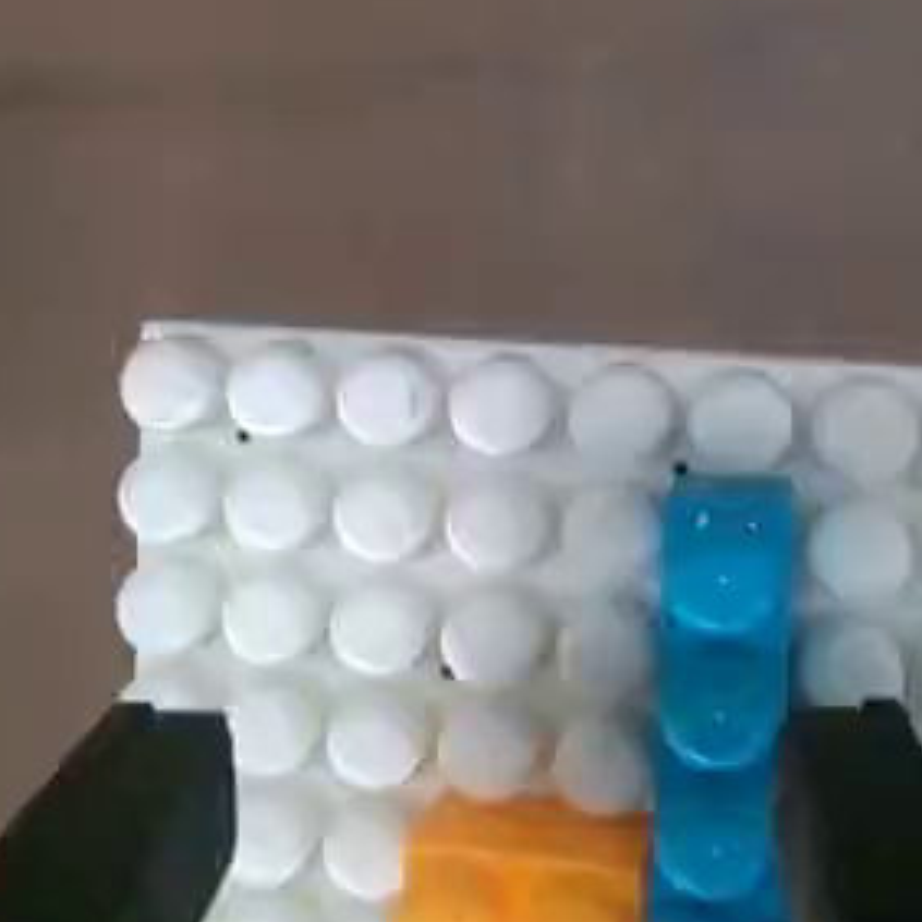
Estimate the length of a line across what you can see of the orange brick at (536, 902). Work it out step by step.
Actual size: about 6.3 cm
Opposite edges: (399, 883), (638, 917)
Apparent size = sqrt((638 - 399)^2 + (917 - 883)^2) = 241 px
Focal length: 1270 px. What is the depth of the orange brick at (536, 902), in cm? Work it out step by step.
Distance from the camera = focal length * actual size / apparent size = 1270 * 6.3 / 241 = 33.2 cm
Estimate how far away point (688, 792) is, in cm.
30.0
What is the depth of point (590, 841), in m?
0.325
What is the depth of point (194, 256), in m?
0.383
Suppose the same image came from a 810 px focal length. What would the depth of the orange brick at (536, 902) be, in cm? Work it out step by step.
Distance from the camera = focal length * actual size / apparent size = 810 * 6.3 / 241 = 21.2 cm
